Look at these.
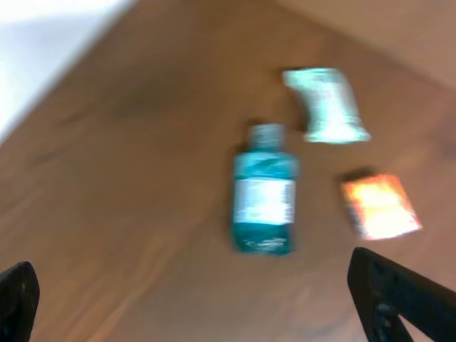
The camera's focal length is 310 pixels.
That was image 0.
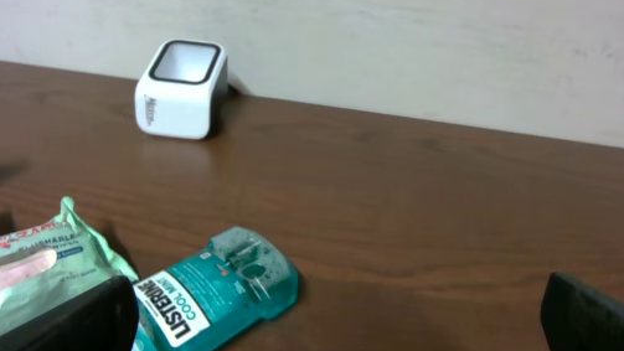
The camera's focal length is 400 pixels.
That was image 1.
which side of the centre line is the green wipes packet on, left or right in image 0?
Right
